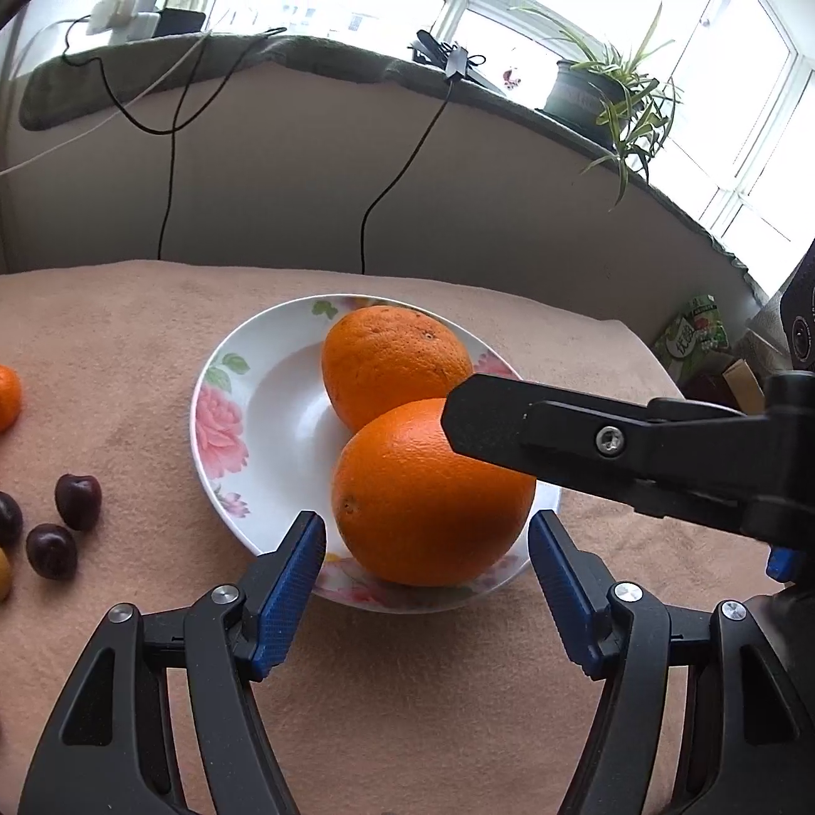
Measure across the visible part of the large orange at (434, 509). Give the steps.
Physical span ≈ 5.8 cm
Endpoints: (353, 438), (494, 562)
Span in pixels = √((494 − 353)² + (562 − 438)²) = 188 px
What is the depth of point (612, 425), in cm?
6.2
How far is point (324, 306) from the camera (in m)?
0.211
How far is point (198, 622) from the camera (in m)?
0.061
